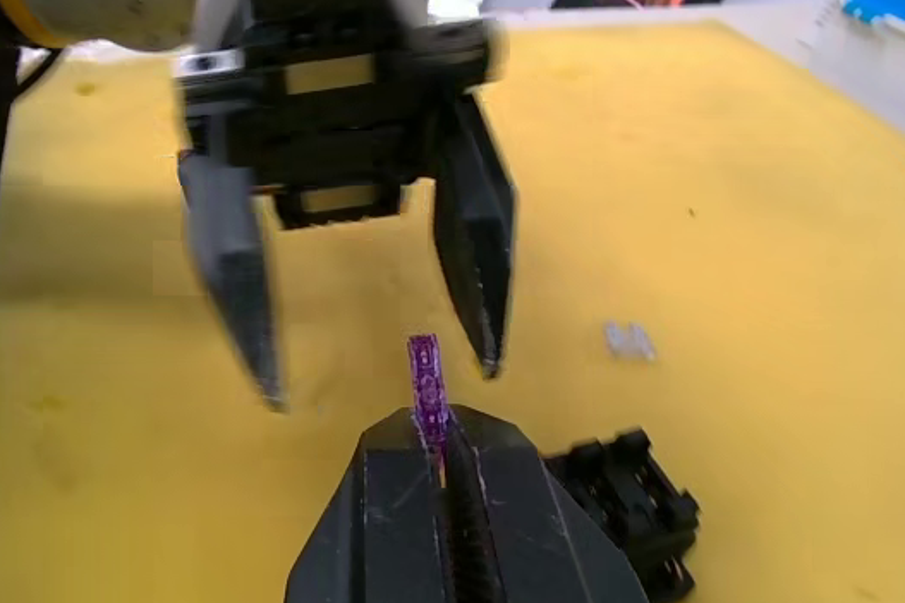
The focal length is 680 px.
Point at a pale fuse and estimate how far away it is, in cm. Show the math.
Location: (629, 337)
Edge pixels: (605, 339), (653, 343)
Apparent size = sqrt((653 - 605)^2 + (343 - 339)^2) = 48 px
True size: about 2.0 cm
Depth = focal length * true size / apparent size = 680 * 2.0 / 48 = 28.3 cm
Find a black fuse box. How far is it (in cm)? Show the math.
Location: (629, 497)
Edge pixels: (589, 441), (686, 566)
Apparent size = sqrt((686 - 589)^2 + (566 - 441)^2) = 158 px
True size: about 4.6 cm
Depth = focal length * true size / apparent size = 680 * 4.6 / 158 = 19.8 cm
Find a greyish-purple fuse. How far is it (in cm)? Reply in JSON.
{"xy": [425, 380], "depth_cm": 10.3}
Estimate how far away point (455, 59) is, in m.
0.165
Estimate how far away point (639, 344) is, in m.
0.277
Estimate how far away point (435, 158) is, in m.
0.177
